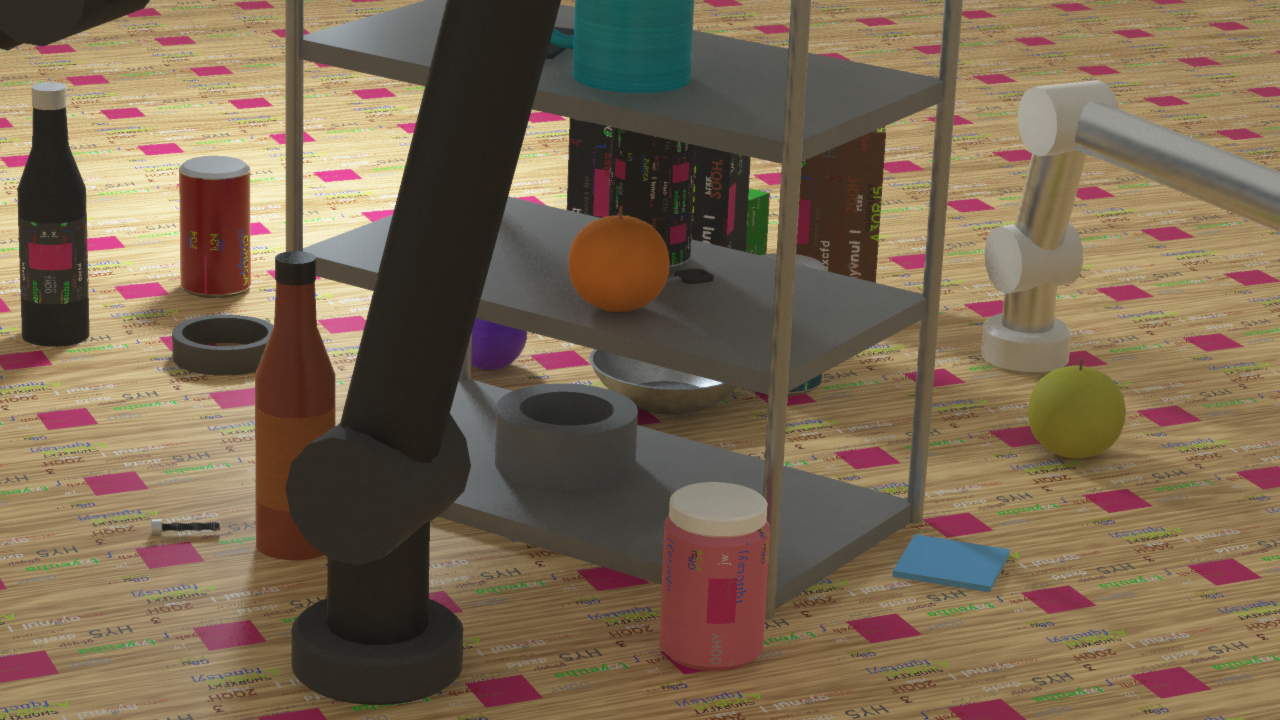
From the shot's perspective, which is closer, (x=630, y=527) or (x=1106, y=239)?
(x=630, y=527)

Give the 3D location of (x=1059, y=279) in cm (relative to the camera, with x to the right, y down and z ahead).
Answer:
(37.7, -7.2, 275.7)

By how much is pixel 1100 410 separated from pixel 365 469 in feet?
2.464

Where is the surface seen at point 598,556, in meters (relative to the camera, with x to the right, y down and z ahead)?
(-0.032, 0.149, 2.330)

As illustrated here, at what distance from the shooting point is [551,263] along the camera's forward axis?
2.414 metres

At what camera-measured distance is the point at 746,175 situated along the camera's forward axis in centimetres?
280.6

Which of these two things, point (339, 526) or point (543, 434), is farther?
point (543, 434)

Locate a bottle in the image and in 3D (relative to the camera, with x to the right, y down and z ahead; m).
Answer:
(52, 229), at (-0.517, -0.115, 2.699)

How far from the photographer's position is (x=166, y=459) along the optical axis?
2.498m

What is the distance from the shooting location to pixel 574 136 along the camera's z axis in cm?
280.1

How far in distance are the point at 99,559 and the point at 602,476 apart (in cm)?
40.1

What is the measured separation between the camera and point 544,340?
9.196ft

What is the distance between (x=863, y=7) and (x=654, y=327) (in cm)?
187.7

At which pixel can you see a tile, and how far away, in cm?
(951, 563), 235.0 cm

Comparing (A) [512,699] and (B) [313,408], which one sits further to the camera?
(B) [313,408]

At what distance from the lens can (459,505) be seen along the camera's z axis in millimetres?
2394

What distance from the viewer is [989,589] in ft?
7.589

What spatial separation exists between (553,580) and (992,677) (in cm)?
34.5

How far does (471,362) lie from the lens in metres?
2.654
